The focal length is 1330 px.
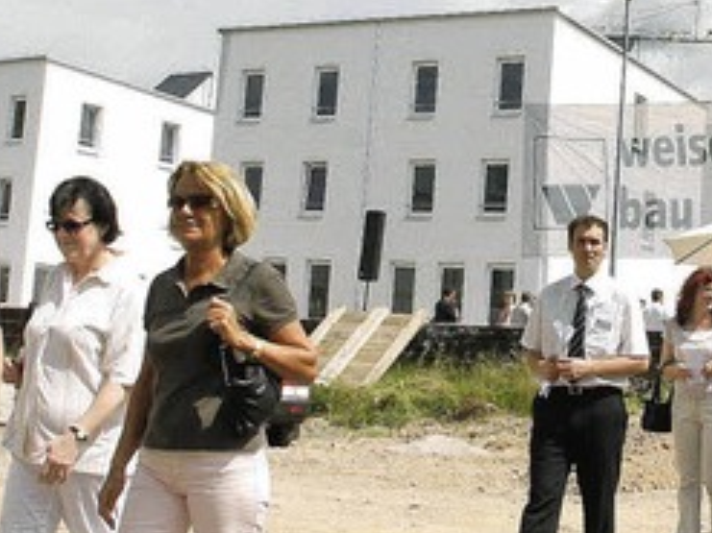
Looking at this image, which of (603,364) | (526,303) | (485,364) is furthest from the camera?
(526,303)

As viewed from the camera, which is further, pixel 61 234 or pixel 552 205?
pixel 552 205

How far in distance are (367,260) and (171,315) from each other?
24.0 metres

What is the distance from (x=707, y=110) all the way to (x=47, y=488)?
28531 mm

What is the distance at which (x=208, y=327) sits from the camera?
435 cm

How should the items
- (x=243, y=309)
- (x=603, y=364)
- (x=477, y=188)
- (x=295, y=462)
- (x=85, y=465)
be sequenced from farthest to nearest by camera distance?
1. (x=477, y=188)
2. (x=295, y=462)
3. (x=603, y=364)
4. (x=85, y=465)
5. (x=243, y=309)

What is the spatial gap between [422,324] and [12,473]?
21277mm

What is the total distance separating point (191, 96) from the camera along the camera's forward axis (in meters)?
64.1

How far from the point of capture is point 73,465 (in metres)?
5.05

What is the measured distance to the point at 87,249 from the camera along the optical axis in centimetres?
535

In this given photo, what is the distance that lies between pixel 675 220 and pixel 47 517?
2844 cm

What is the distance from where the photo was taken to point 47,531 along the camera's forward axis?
5.26m

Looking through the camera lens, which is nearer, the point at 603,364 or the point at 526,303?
the point at 603,364

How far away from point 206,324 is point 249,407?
32cm

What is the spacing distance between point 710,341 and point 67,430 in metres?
5.00

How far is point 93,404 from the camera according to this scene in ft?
16.8

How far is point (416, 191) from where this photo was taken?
42284mm

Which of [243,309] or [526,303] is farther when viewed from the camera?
[526,303]

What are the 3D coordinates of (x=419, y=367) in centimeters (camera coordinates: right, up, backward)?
(118, -186, -2453)

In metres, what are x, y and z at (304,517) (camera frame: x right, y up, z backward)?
(-0.43, -2.17, -11.65)

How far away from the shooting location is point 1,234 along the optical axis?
159ft

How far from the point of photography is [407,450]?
1813cm

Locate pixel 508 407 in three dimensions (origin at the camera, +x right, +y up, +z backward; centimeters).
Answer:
(236, -218, -2041)
